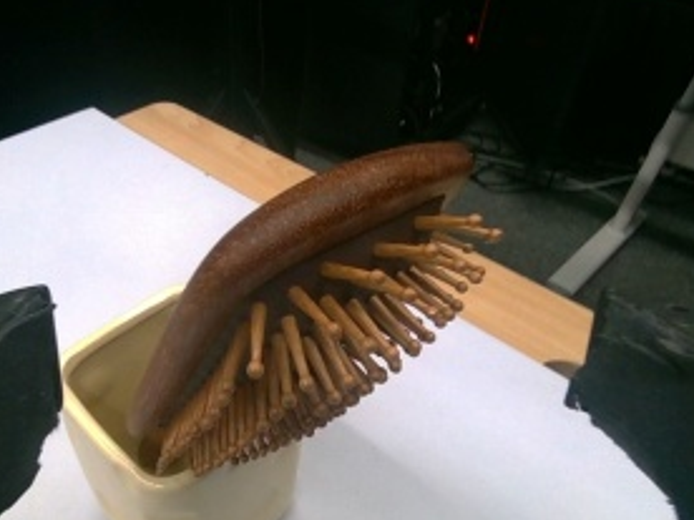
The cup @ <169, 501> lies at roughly 177 mm from the camera.
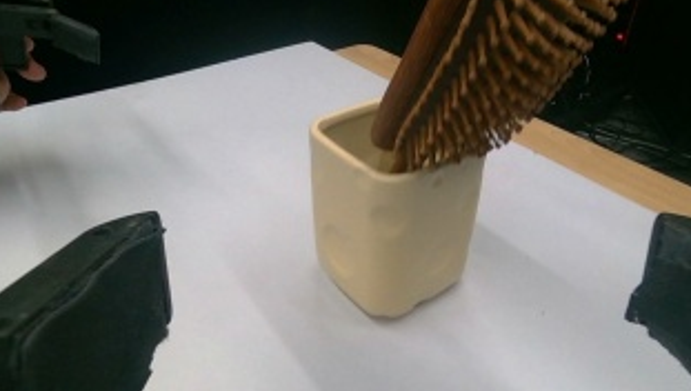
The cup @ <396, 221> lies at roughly 248 mm from the camera.
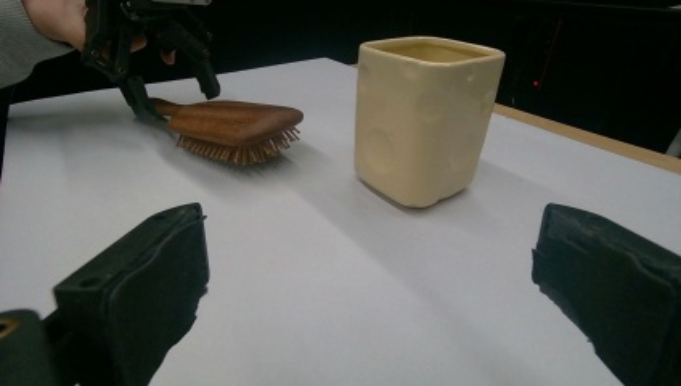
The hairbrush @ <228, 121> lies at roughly 300 mm from the camera.
